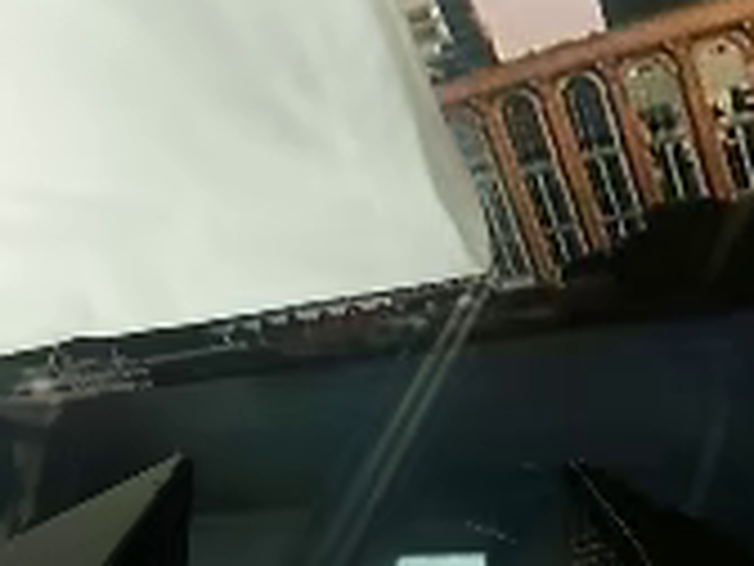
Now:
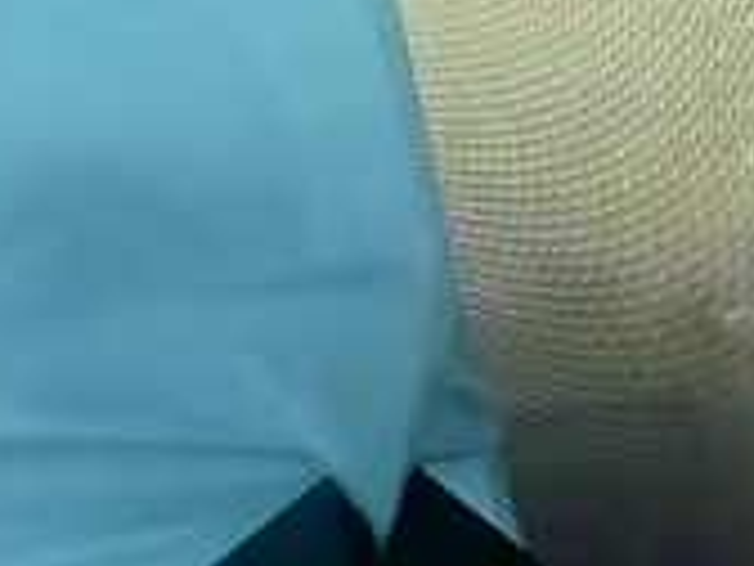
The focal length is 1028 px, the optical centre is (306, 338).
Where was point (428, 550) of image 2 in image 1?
on the gripper
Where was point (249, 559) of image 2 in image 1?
on the gripper
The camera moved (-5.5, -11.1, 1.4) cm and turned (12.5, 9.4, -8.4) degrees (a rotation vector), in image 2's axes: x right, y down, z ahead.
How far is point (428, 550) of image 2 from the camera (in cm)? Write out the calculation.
Match in image 1: it moves with the camera, so can't triangulate
Depth by eye ≈ 12.9 cm
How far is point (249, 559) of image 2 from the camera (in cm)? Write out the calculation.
Match in image 1: it moves with the camera, so can't triangulate
Depth by eye ≈ 12.2 cm
